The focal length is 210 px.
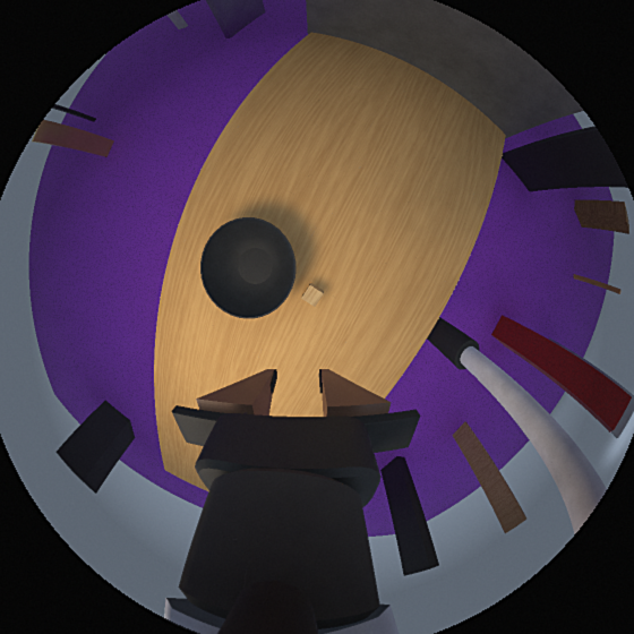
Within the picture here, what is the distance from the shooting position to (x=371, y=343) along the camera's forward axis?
1.512 ft

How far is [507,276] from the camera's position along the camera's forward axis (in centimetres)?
103.2

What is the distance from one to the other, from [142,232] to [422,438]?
2.690 metres

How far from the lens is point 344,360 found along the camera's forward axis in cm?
47.4

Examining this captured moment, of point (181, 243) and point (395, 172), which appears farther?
point (181, 243)

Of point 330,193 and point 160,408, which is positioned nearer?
point 330,193

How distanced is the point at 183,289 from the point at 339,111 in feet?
1.753

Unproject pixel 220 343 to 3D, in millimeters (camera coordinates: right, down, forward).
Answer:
(-231, 63, 462)

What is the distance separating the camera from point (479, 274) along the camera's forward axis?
103.7 cm

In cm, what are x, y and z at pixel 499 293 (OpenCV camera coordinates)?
(128.0, -16.2, 107.3)

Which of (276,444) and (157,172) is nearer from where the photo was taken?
(276,444)

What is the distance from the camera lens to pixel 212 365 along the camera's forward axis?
48.2 cm

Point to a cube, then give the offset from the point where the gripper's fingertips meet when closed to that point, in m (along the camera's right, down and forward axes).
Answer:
(313, 294), offset (0.006, -0.080, 0.255)

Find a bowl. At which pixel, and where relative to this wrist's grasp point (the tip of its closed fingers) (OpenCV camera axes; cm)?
(248,267), offset (-12.6, -13.9, 26.4)

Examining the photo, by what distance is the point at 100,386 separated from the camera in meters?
1.398

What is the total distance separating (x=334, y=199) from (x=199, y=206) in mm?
288

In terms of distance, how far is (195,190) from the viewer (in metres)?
0.350

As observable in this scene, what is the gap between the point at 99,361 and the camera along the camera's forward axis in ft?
4.208

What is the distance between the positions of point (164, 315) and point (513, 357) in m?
2.283
